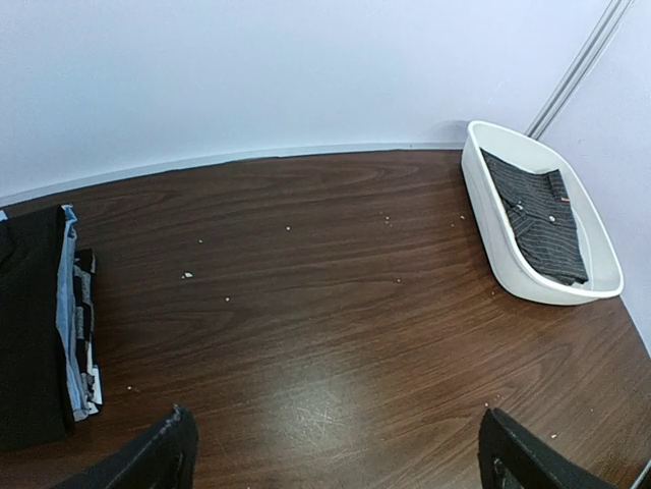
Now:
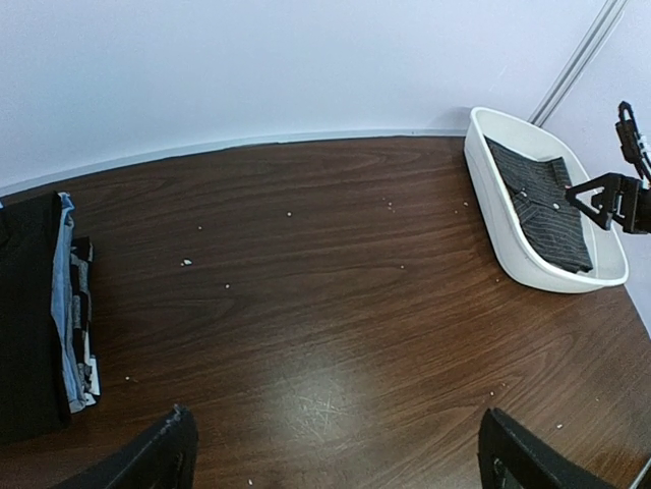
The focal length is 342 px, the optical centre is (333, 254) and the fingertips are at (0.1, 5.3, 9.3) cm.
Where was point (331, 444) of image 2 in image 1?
[328, 454]
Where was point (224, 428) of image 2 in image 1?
[223, 437]
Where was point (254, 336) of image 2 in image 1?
[254, 348]
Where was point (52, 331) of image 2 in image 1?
[56, 341]
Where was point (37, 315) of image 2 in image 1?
[41, 326]
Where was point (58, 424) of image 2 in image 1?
[63, 432]
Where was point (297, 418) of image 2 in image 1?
[295, 428]
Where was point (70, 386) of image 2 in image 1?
[74, 396]
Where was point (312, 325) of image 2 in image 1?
[310, 338]
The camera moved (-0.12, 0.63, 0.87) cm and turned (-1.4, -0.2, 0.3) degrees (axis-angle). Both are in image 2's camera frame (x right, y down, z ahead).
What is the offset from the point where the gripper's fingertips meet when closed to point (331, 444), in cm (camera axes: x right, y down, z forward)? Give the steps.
In image 1: (328, 454)
Lens distortion: too large to triangulate
Depth by eye: about 29.1 cm
Right of the camera: about -0.2 cm
Down from the camera: about 18.0 cm
Offset = (right, down, depth) - fingertips = (-0.2, 18.0, 29.1) - (0.1, 5.3, 9.3) = (-0.3, 12.7, 19.8) cm
Between the fingers? no
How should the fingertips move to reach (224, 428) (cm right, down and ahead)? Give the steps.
In image 1: (223, 437)
Lens distortion: too large to triangulate
Depth by eye: about 27.7 cm
Right of the camera: about -10.1 cm
Down from the camera: about 15.9 cm
Offset = (right, down, depth) - fingertips = (-10.1, 15.9, 27.7) - (0.1, 5.3, 9.3) = (-10.2, 10.6, 18.4) cm
Between the fingers? no
